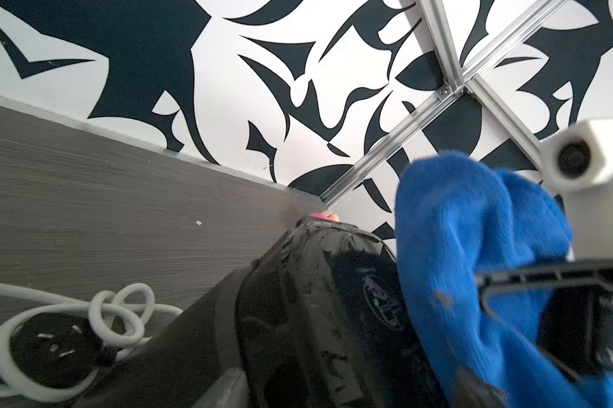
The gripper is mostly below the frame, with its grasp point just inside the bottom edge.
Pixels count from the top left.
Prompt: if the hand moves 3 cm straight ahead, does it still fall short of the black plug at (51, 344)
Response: Yes.

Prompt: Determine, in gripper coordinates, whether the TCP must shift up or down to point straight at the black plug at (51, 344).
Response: Down.

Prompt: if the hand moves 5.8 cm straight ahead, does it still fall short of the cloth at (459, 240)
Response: No.

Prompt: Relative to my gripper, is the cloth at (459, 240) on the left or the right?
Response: Right.

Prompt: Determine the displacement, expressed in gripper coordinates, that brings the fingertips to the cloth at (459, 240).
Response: Right 4.0 cm, up 3.7 cm, forward 2.5 cm.

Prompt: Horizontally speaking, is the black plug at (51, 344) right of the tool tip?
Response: No.

